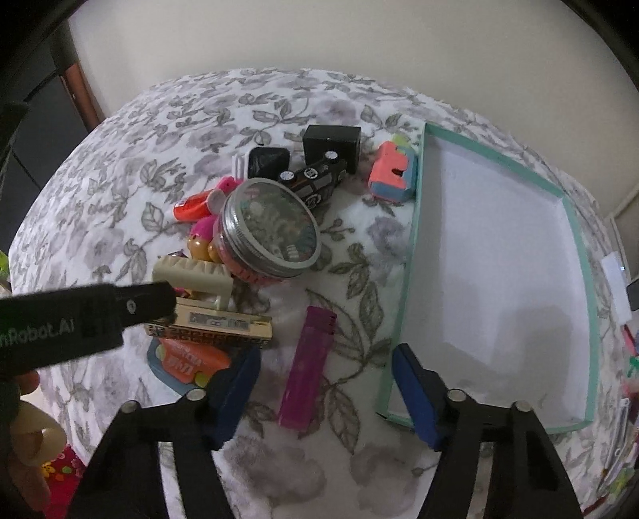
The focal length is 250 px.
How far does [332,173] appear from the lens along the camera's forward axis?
0.187 meters

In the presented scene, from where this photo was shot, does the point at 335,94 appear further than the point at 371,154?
Yes

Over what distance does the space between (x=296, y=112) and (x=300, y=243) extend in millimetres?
238

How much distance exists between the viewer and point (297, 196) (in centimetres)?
17.2

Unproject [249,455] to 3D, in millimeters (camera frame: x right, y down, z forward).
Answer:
(-49, 115, 127)

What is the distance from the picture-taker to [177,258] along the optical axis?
0.446 ft

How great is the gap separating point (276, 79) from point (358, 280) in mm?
431

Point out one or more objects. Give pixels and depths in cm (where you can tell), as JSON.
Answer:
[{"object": "flowery bed cover", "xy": [160, 168], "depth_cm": 23.9}, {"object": "pink lighter", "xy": [308, 369], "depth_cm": 14.4}, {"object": "green tray", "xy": [575, 224]}, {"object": "glass jar", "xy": [272, 228]}]

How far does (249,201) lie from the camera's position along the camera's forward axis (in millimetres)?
139

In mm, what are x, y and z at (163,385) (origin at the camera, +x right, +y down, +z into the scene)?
(-119, 77, 143)

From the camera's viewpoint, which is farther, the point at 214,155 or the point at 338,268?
the point at 214,155

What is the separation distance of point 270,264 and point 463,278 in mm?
149

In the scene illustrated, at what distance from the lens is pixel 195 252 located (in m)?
0.156

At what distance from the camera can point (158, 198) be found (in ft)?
0.713

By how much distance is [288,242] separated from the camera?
154 millimetres

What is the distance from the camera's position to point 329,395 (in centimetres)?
14.7

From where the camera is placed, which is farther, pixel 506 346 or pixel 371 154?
pixel 371 154

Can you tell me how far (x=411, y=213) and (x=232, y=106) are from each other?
1.066ft
